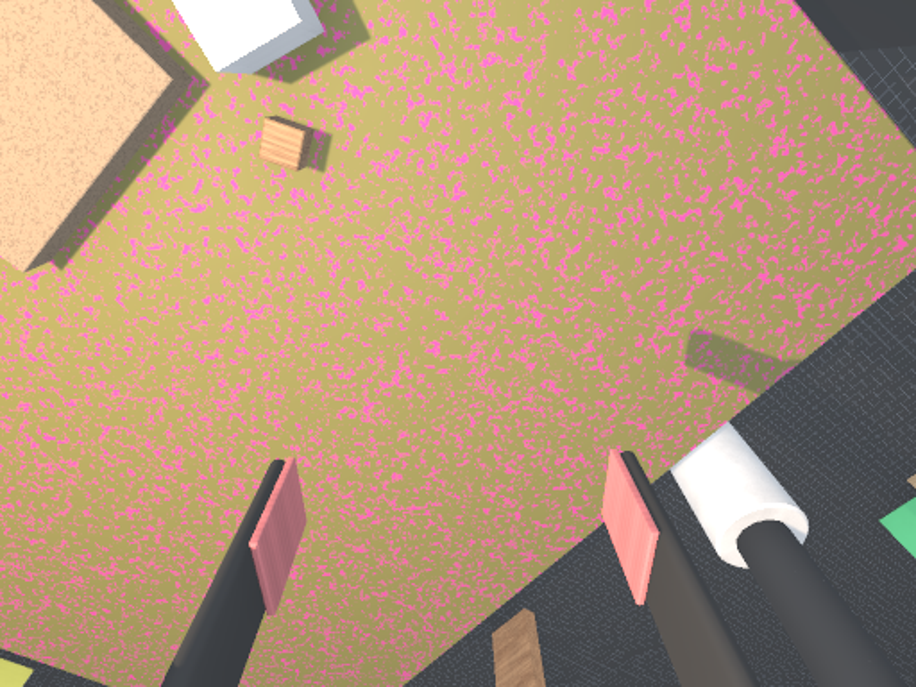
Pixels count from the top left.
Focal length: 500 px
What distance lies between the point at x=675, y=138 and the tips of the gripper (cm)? 32.0cm
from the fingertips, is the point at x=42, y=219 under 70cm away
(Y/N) Y
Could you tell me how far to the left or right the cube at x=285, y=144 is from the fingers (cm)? 10.4cm to the left
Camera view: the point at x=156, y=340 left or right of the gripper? left
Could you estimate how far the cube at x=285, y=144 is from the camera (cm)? 32.2cm
